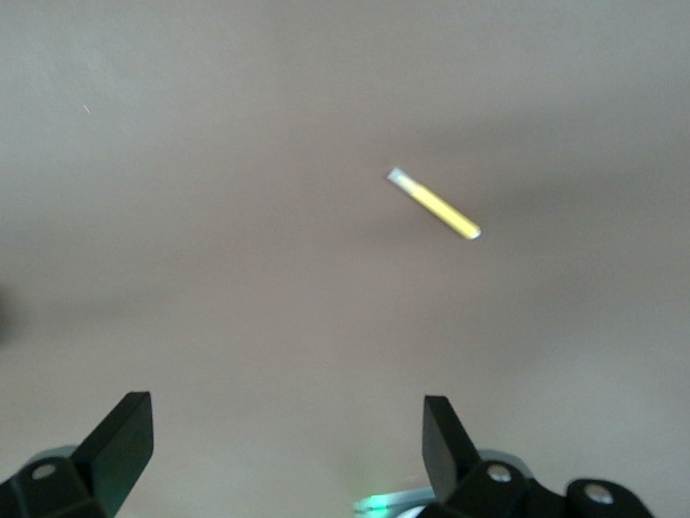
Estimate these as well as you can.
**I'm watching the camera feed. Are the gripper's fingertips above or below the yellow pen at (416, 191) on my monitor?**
below

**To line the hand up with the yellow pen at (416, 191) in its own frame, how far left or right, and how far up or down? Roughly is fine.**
right: 12 centimeters / up: 7 centimeters

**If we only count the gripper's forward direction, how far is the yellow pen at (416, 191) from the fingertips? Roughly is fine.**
38 centimeters

